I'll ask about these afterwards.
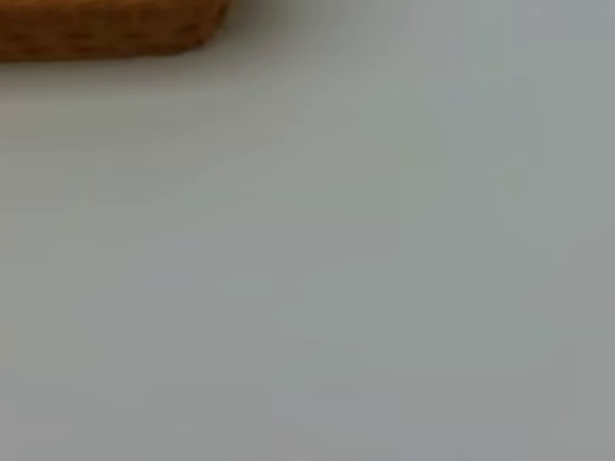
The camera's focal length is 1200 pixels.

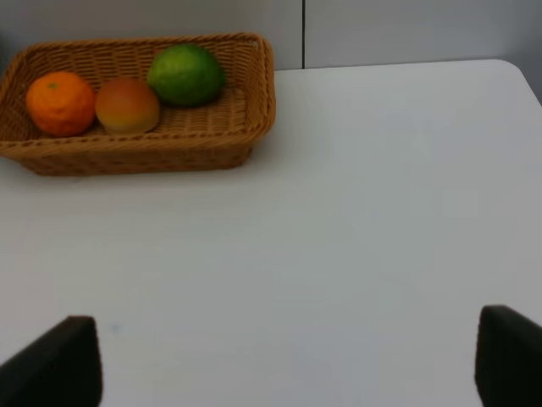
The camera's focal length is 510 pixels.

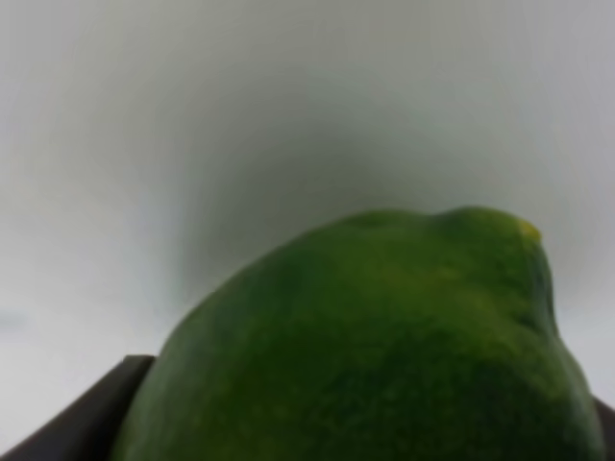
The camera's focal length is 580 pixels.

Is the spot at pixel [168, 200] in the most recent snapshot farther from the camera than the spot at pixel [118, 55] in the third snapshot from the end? Nope
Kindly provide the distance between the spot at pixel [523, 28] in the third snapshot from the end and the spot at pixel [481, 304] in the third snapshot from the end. Approx. 15 cm
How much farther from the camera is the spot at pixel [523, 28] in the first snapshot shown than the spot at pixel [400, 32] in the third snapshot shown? 43 cm
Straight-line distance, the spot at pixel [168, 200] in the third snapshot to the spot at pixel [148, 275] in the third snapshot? Approx. 2 cm
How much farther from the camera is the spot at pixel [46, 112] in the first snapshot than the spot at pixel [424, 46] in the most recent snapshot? 41 cm
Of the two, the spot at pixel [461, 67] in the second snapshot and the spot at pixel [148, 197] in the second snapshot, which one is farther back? The spot at pixel [461, 67] in the second snapshot
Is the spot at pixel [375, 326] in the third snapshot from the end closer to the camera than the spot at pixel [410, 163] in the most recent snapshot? Nope
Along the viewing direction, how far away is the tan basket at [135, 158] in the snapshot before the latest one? Approx. 51 cm
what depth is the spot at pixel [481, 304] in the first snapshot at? Approx. 45 cm
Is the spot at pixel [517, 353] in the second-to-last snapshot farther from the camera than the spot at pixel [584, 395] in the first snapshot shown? Nope
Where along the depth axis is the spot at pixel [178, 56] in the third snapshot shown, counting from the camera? Approx. 11 cm
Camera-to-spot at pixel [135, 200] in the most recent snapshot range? Approx. 13 cm
